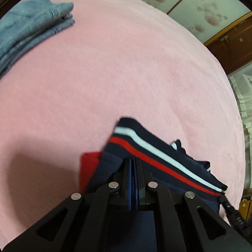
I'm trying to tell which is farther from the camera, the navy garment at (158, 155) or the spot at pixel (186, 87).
The spot at pixel (186, 87).
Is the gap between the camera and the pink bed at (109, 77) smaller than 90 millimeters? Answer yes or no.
No.
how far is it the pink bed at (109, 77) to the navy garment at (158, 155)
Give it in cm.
11.8 centimeters.
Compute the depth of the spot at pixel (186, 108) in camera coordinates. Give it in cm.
20.7 centimeters.
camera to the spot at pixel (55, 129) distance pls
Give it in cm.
10.2 centimeters.
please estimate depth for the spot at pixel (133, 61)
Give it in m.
0.184 meters.
